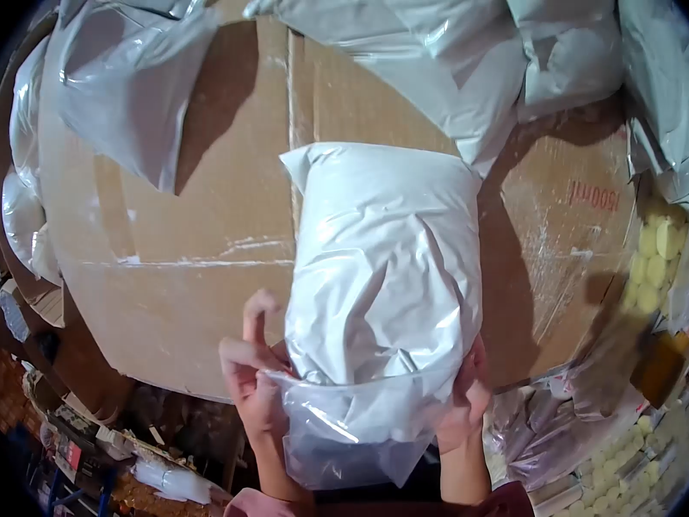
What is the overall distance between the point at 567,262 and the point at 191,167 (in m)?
0.43

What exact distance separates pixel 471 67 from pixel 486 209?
137 mm

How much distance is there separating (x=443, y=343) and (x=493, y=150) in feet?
0.52

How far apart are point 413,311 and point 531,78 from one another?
199mm

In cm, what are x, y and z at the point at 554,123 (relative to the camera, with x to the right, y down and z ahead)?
(21.0, -13.6, 17.8)

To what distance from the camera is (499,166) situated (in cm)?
20.4

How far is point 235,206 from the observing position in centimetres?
21.8

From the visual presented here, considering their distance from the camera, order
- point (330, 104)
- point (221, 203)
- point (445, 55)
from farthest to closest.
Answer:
point (221, 203), point (330, 104), point (445, 55)

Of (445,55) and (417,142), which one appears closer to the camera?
(445,55)

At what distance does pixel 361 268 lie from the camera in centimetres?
14.1

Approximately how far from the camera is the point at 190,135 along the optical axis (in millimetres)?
186

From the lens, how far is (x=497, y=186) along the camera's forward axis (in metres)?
0.21

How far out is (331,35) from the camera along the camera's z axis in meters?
0.13

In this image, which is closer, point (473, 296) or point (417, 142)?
point (473, 296)

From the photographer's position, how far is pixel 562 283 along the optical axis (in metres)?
0.27

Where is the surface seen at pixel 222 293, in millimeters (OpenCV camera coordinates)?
(-124, 36, 247)

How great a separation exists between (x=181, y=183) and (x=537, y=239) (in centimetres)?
36.8

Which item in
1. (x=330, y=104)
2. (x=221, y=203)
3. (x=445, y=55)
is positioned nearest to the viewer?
(x=445, y=55)

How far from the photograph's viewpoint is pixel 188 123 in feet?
0.59

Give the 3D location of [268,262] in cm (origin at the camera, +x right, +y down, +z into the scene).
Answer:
(-7.1, 0.3, 24.1)

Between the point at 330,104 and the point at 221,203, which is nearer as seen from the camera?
the point at 330,104

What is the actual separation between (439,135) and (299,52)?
0.14 m

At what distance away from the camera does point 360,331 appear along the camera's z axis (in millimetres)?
149
